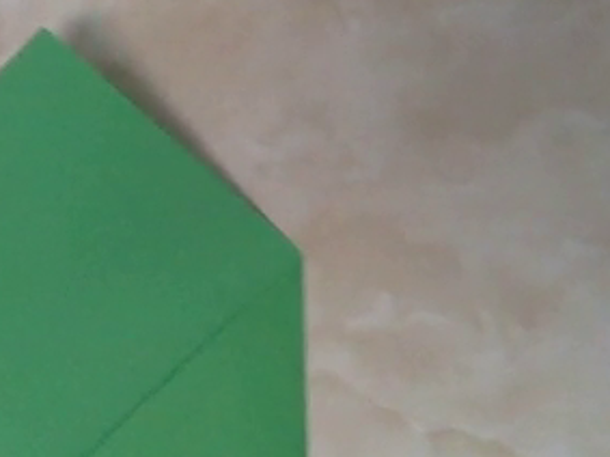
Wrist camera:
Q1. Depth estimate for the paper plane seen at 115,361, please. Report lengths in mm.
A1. 215 millimetres.

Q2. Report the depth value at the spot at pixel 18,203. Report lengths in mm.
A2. 230 millimetres.

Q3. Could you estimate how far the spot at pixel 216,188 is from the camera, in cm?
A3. 22.4 centimetres.

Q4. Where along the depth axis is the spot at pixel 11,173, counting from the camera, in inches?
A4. 9.2 inches.

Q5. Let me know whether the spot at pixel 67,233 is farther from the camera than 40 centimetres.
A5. No.

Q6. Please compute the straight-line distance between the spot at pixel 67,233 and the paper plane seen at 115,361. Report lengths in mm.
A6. 37 millimetres.

